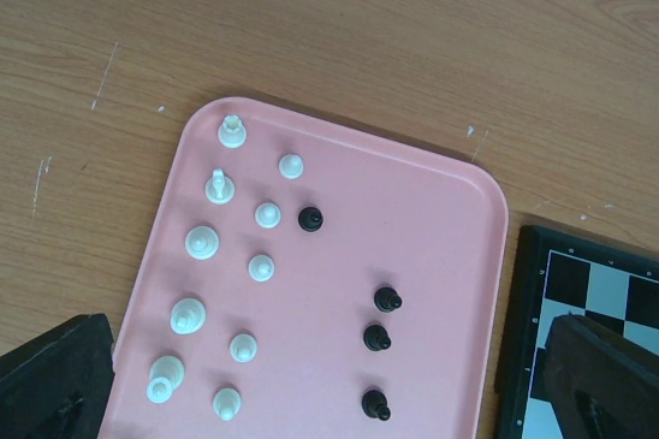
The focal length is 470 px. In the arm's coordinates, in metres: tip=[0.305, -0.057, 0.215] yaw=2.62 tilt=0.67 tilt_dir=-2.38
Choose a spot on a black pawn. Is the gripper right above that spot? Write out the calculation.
Black pawn: pixel (374, 401)
Going straight down, the gripper lands at: (259, 295)
Gap right in the picture ≈ 0.070 m
Gap up in the picture ≈ -0.064 m
Picture right, in the arm's axes = (cos(yaw), sin(yaw)) = (cos(2.62), sin(2.62)) = (-0.867, 0.498)
Picture up, in the arm's axes = (-sin(yaw), cos(yaw)) = (-0.498, -0.867)
Move = gap right · picture right + gap up · picture up = 0.070 · (-0.867, 0.498) + (-0.064) · (-0.498, -0.867) = (-0.029, 0.090) m
Goal = tip + move = (0.305, -0.057) + (-0.029, 0.090) = (0.276, 0.033) m
Length of the move = √((-0.029)² + 0.090²) = 0.095 m
Lined up (within 0.02 m)? 0.095 ≥ 0.02, so no
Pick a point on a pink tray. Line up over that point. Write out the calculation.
Pink tray: pixel (415, 223)
Going straight down, the gripper lands at: (259, 295)
Gap right in the picture ≈ 0.102 m
Gap up in the picture ≈ 0.045 m
Picture right, in the arm's axes = (cos(yaw), sin(yaw)) = (cos(2.62), sin(2.62)) = (-0.867, 0.498)
Picture up, in the arm's axes = (-sin(yaw), cos(yaw)) = (-0.498, -0.867)
Move = gap right · picture right + gap up · picture up = 0.102 · (-0.867, 0.498) + 0.045 · (-0.498, -0.867) = (-0.111, 0.012) m
Goal = tip + move = (0.305, -0.057) + (-0.111, 0.012) = (0.194, -0.045) m
Length of the move = √((-0.111)² + 0.012²) = 0.112 m
Lined up before moving (within 0.02 m)? 0.112 ≥ 0.02, so no
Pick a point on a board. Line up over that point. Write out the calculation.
Board: pixel (655, 303)
Going straight down, the gripper lands at: (259, 295)
Gap right in the picture ≈ 0.273 m
Gap up in the picture ≈ -0.010 m
Picture right, in the arm's axes = (cos(yaw), sin(yaw)) = (cos(2.62), sin(2.62)) = (-0.867, 0.498)
Picture up, in the arm's axes = (-sin(yaw), cos(yaw)) = (-0.498, -0.867)
Move = gap right · picture right + gap up · picture up = 0.273 · (-0.867, 0.498) + (-0.010) · (-0.498, -0.867) = (-0.232, 0.145) m
Goal = tip + move = (0.305, -0.057) + (-0.232, 0.145) = (0.073, 0.088) m
Length of the move = √((-0.232)² + 0.145²) = 0.274 m
Lined up before moving (within 0.02 m)? 0.274 ≥ 0.02, so no
